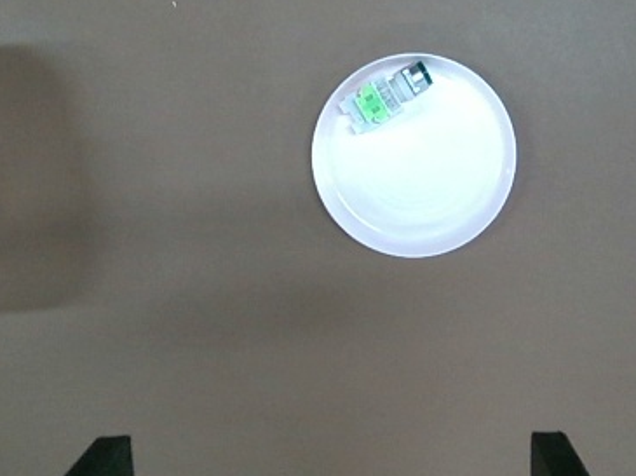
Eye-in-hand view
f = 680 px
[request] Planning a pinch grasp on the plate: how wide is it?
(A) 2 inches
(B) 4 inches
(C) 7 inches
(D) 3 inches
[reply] (C) 7 inches
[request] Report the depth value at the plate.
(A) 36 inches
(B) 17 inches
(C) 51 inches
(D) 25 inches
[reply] (D) 25 inches
